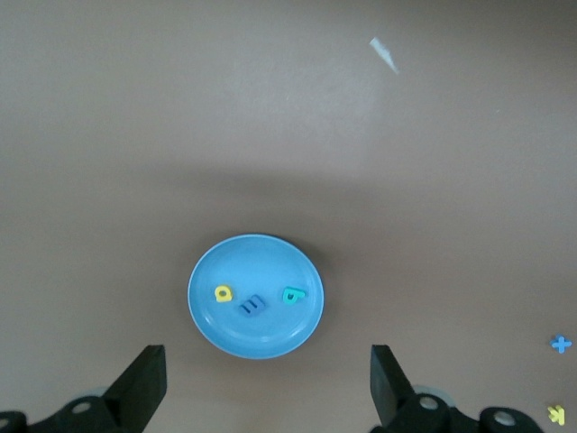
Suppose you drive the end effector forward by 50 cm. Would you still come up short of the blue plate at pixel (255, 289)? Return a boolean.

False

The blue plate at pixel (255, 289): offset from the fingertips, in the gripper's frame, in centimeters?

4.4 cm to the left, 7.3 cm down and 35.9 cm forward

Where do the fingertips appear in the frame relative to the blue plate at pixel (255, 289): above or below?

Below

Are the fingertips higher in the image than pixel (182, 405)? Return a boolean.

True

